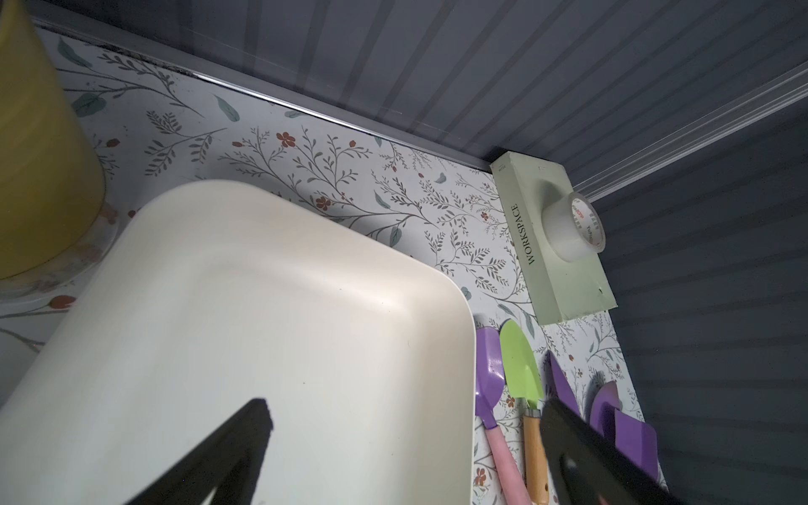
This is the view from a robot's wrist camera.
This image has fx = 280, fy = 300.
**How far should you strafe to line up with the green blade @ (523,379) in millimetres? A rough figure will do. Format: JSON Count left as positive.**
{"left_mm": -153}

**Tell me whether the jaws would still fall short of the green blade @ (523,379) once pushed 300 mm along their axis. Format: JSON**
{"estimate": false}

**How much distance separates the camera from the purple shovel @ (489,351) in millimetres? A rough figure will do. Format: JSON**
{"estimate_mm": 338}

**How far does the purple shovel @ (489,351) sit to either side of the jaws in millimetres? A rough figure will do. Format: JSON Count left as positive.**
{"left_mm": -103}

